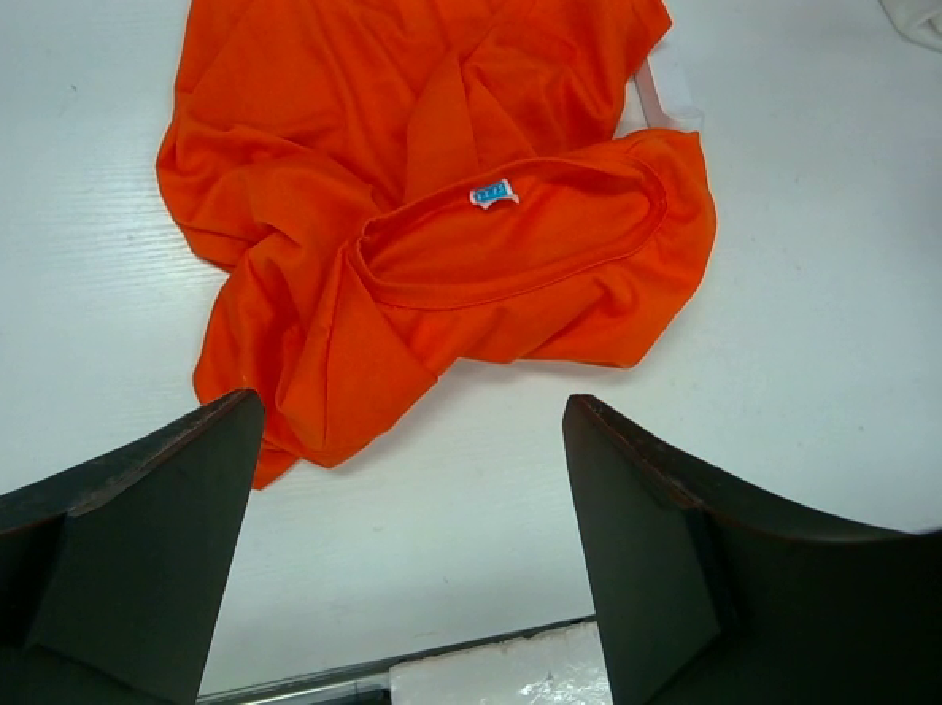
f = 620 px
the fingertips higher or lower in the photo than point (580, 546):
higher
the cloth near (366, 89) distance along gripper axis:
30.9 cm
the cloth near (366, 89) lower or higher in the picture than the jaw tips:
higher
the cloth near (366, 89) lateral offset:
left by 4.0 cm
